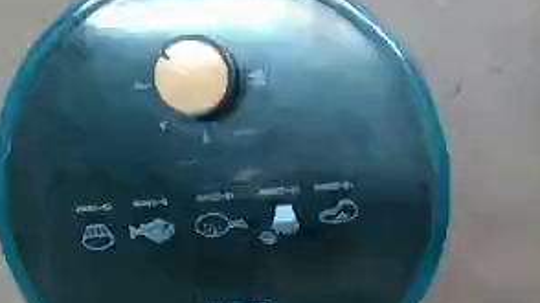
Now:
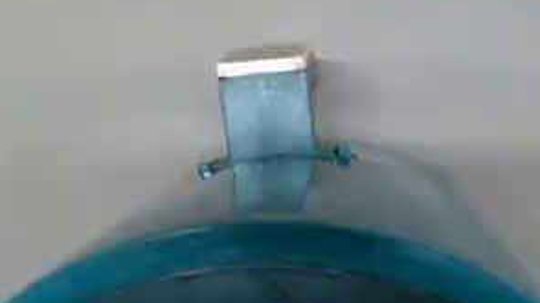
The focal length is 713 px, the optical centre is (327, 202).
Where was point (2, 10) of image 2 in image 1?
out of view
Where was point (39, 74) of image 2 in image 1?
out of view
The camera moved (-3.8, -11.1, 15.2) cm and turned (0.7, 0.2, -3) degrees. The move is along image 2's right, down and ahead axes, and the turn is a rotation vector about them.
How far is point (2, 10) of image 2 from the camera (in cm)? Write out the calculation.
In image 1: out of view, so can't triangulate
Estimated depth ~ 40.7 cm
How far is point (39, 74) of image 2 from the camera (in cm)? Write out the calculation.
In image 1: out of view, so can't triangulate
Estimated depth ~ 41.1 cm
